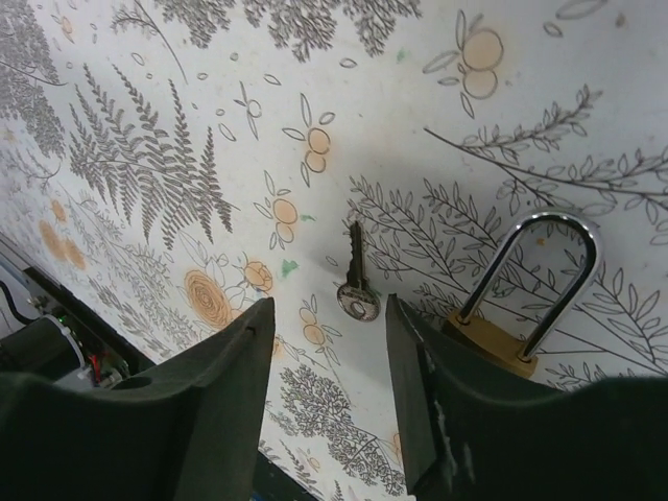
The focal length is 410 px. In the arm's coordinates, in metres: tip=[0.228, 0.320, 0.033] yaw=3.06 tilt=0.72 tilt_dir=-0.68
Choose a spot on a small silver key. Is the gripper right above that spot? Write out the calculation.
Small silver key: at (355, 285)
Where the gripper would land: (357, 286)
Offset right in the picture ~ -0.001 m
Offset up in the picture ~ 0.000 m
Picture right, in the arm's axes = (cos(yaw), sin(yaw)) = (cos(3.06), sin(3.06)) = (-0.997, 0.082)
Picture up, in the arm's axes = (-sin(yaw), cos(yaw)) = (-0.082, -0.997)
Move = offset right * picture right + offset up * picture up = -0.001 * (-0.997, 0.082) + 0.000 * (-0.082, -0.997) = (0.001, 0.000) m
Target = tip + move = (0.228, 0.320) + (0.001, 0.000) = (0.229, 0.320) m
Length of the move = sqrt(0.001**2 + 0.000**2) = 0.001 m
Lined up (within 0.02 m)? 0.001 < 0.02, so yes
